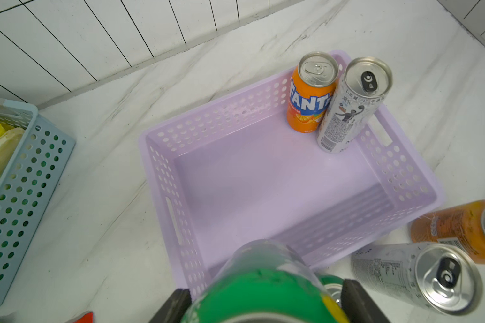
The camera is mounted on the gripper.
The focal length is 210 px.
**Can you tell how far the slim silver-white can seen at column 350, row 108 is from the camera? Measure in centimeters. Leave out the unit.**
25.4

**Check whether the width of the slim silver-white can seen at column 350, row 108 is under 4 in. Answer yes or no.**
yes

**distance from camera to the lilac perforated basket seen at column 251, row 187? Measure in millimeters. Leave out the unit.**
353

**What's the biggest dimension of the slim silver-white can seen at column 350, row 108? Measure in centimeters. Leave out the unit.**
13.8

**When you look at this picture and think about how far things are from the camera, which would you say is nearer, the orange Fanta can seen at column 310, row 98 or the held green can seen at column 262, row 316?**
held green can

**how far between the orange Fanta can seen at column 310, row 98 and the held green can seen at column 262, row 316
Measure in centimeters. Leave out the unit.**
27.5

